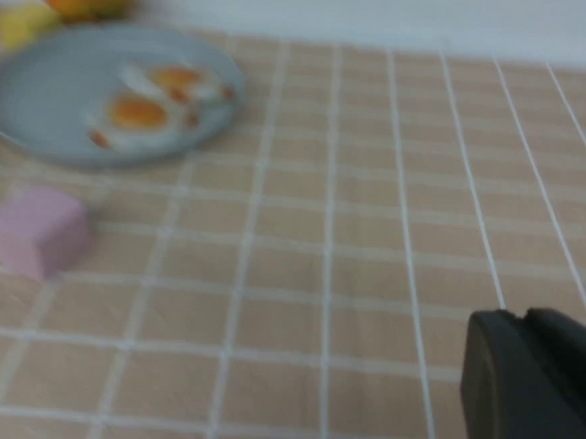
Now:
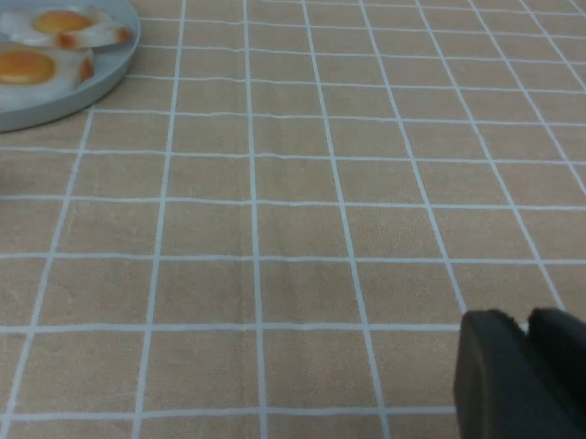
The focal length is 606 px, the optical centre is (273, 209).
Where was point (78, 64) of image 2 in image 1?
[186, 116]
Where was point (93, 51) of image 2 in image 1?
[200, 105]
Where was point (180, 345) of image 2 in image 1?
[252, 371]
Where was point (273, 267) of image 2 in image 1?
[341, 308]
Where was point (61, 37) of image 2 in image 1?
[174, 91]
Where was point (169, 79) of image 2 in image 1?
[263, 134]
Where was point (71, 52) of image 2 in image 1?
[181, 105]
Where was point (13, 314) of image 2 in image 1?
[112, 330]
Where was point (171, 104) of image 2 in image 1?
[263, 155]
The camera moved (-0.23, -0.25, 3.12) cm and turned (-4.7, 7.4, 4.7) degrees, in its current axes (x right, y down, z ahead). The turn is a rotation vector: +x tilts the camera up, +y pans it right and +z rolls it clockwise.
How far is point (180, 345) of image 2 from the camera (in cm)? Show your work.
Same point in image 1: (252, 371)
Lens distortion: small
Without the rotation = (252, 371) rotated by (4.7, -7.4, -4.7) degrees = (185, 325)
Parallax in y = 325 - 345 = -20 px
Pixels from centre = 325 - 209 = 116 px
Depth = (focal length · move down - pixels from centre · move ahead) / parallax = (606 · (-0.25) - 116 · 3.12) / (-20) = (-151.5 - 361.92) / (-20) = -513.42 / (-20) = 25.7 cm
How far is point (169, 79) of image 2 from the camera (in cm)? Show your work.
Same point in image 1: (263, 134)
Lens distortion: small
Without the rotation = (263, 134) rotated by (4.7, -7.4, -4.7) degrees = (175, 86)
Parallax in y = 86 - 79 = 7 px, too small to triangulate
Estimated depth ≈ 39.7 cm
